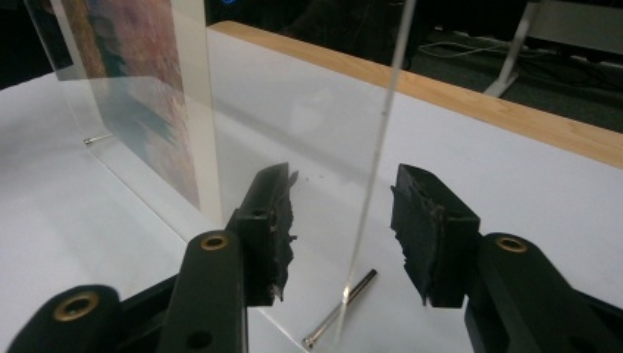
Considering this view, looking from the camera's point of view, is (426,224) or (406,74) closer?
(426,224)

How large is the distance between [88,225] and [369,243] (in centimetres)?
23.4

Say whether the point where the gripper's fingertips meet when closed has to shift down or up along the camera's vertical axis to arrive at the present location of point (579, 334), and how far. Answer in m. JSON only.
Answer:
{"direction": "down", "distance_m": 0.017}

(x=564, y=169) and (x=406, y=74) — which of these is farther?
(x=406, y=74)

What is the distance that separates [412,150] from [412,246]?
0.240 m

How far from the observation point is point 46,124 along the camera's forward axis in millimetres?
383

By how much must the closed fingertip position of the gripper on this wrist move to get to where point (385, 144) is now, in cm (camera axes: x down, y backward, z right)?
(-3.8, -21.1, 6.7)

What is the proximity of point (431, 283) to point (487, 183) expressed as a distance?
0.237m

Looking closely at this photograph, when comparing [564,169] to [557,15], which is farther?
[557,15]

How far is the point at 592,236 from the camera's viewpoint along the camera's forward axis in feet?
0.775

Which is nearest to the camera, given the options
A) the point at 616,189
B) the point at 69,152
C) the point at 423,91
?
the point at 616,189

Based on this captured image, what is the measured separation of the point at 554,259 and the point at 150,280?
0.289 metres

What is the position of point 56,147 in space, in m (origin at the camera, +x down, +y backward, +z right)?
(-0.031, -0.349, -0.280)

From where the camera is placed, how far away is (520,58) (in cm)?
172.0

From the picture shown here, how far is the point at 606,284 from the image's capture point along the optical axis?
21.0 centimetres

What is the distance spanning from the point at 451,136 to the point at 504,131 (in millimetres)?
56

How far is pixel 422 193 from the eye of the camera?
8.6 centimetres

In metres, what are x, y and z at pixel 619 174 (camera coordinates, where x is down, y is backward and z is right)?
(-0.002, -0.279, 0.270)

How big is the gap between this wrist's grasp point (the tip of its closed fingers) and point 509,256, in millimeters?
58

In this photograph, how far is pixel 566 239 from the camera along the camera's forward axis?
23.6 centimetres

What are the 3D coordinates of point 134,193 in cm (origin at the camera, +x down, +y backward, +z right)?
(1.6, -29.3, -16.3)

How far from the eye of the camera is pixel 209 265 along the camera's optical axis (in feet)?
0.206

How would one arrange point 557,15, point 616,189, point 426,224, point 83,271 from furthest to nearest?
point 557,15
point 616,189
point 83,271
point 426,224

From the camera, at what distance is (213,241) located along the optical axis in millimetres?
71

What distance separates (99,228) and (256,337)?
0.550 ft

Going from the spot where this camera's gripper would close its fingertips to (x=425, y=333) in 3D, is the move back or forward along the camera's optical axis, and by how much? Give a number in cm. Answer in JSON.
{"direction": "forward", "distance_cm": 8.2}

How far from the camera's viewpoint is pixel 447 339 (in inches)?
7.55
